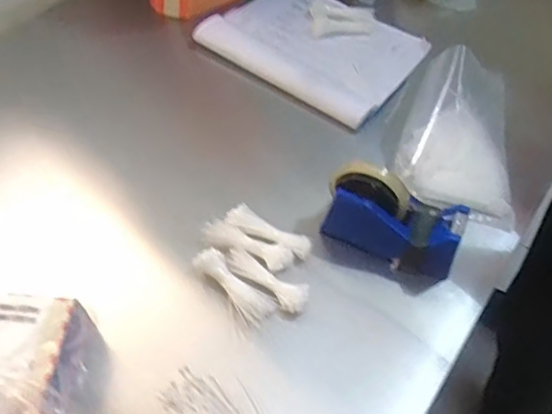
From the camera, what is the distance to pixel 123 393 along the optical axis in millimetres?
1182

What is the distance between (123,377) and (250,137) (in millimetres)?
595

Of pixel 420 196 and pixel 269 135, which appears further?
pixel 269 135

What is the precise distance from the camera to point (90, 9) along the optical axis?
3.333ft

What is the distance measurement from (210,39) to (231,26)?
0.041m

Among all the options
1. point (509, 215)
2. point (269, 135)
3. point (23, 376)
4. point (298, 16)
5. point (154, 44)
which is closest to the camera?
point (23, 376)

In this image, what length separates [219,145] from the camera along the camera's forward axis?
4.269 feet

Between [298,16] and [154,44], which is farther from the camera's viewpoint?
[154,44]

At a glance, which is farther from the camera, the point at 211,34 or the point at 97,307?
the point at 97,307

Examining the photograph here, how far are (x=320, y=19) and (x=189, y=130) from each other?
0.472 metres

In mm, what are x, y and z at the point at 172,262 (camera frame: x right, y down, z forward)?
(-232, 125, 1270)

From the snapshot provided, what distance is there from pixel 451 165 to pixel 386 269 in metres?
0.162

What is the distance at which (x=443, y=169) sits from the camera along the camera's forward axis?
0.709m

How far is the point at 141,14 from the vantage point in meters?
1.053

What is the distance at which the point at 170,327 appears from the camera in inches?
49.09

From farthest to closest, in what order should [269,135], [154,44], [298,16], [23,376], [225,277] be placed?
[269,135] > [154,44] > [298,16] > [225,277] > [23,376]

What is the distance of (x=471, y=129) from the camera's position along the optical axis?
69.5 cm

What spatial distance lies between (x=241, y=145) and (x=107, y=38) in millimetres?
389

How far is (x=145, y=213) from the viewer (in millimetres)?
1272

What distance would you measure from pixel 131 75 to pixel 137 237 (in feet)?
1.156

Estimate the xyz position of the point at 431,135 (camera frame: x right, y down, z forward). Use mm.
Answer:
(200, -92, 707)

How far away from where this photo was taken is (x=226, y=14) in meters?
0.899

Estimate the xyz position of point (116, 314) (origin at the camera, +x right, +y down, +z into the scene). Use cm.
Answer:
(-34.0, 22.9, 120.8)
